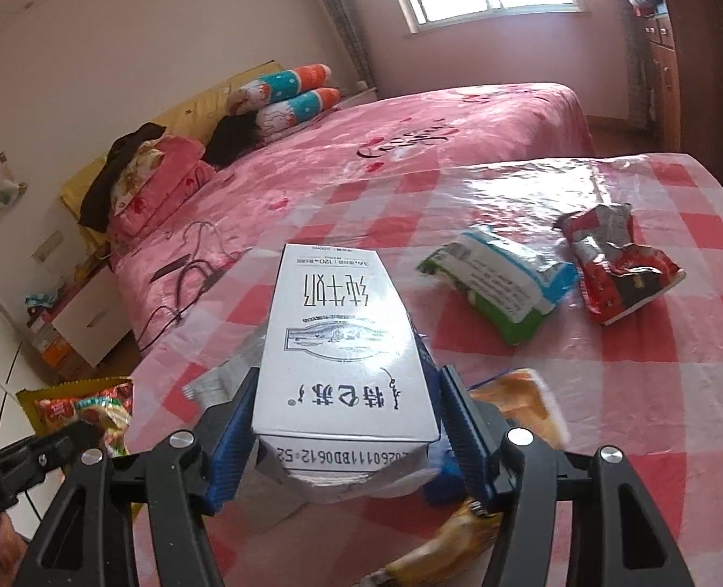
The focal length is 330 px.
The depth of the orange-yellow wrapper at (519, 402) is 14.7 centimeters.
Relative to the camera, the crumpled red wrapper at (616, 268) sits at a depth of 17.1 centimeters.
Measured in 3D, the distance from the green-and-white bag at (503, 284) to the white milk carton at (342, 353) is 13.4 centimeters.
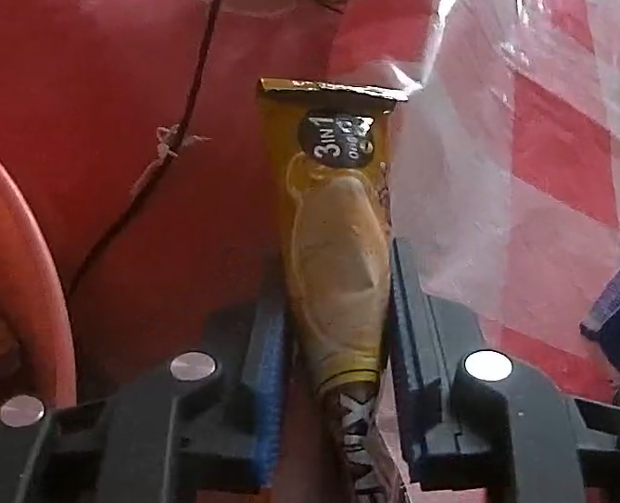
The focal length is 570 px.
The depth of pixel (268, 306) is 9.9 centimeters.
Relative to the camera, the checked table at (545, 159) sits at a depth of 18.9 centimeters.
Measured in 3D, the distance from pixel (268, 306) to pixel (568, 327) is 10.5 centimeters.
